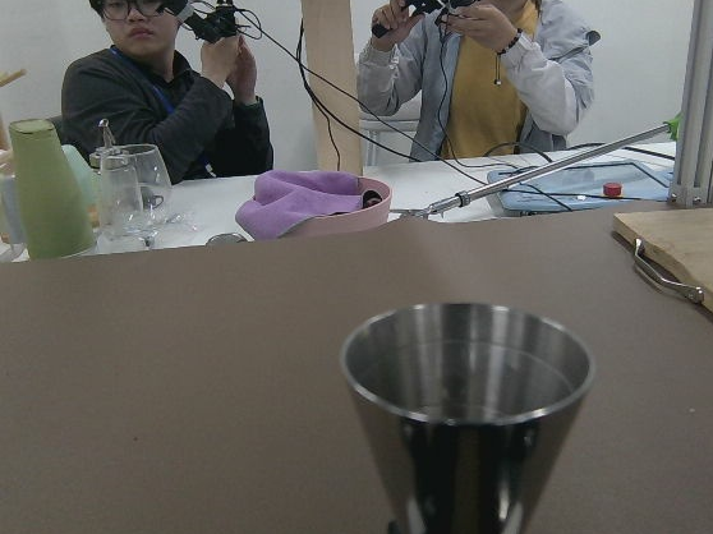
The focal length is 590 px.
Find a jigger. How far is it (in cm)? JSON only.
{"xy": [469, 391], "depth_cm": 13.0}
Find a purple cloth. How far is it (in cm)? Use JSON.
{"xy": [290, 197], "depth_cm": 76.4}
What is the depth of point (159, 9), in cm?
123.5
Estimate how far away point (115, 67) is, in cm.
128.5
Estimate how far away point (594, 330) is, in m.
0.453
